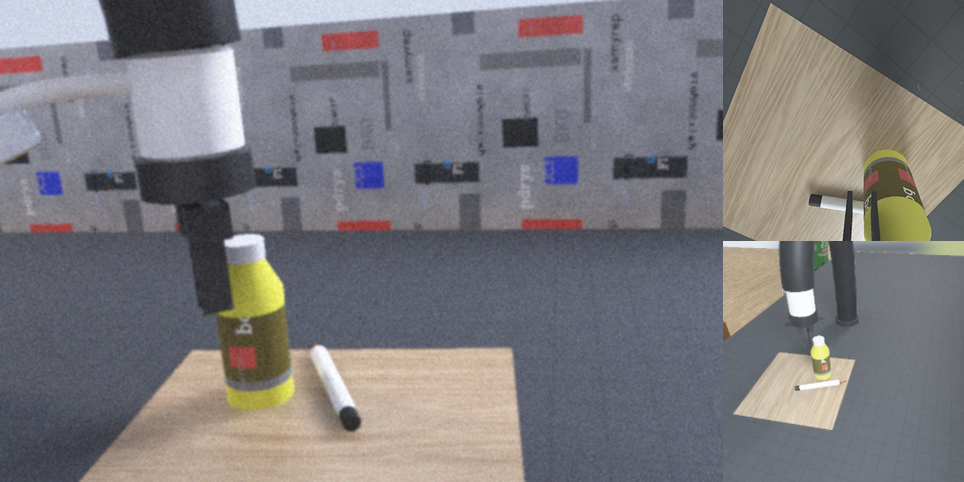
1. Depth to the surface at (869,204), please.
16.5 centimeters
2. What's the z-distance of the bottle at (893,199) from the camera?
15.4 centimeters
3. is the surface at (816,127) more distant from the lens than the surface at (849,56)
Yes
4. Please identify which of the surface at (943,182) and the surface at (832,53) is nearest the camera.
The surface at (832,53)
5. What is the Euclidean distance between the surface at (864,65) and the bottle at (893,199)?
11.9 centimeters
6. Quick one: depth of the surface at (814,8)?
18.1 centimeters
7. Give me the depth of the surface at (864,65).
19.4 centimeters
